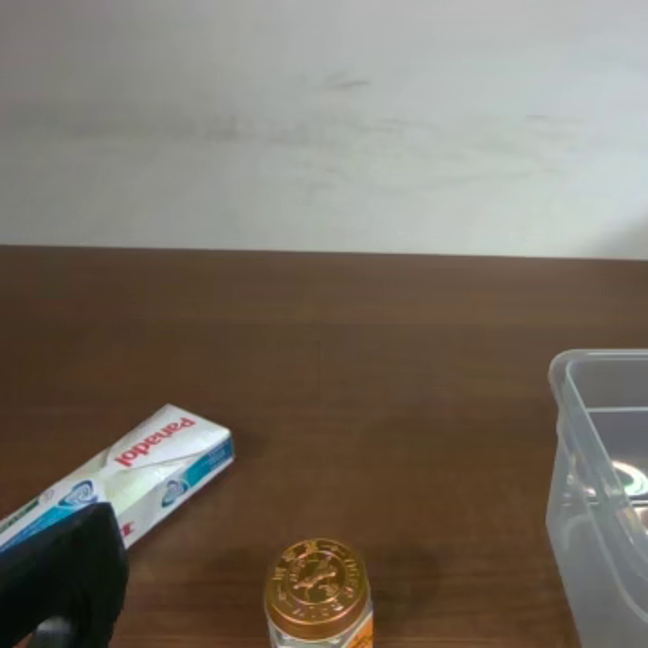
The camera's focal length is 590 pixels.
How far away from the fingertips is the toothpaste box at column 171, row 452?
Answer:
~25.7 cm
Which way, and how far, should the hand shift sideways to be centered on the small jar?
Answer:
Left: 3.3 cm
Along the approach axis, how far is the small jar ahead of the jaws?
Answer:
~7.6 cm
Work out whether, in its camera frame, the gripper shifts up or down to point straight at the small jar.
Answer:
Down
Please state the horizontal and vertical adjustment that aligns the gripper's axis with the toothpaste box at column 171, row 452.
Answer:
Left: 13.0 cm, down: 12.8 cm
